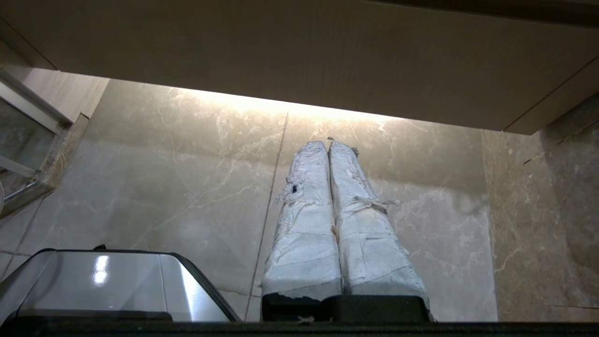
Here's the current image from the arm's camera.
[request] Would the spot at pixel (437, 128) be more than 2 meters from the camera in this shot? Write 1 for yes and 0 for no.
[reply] 0
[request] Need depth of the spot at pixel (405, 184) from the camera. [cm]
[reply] 76.2 centimeters
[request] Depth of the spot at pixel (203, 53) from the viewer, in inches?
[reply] 20.7 inches
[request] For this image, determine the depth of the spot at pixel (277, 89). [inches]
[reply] 23.5 inches
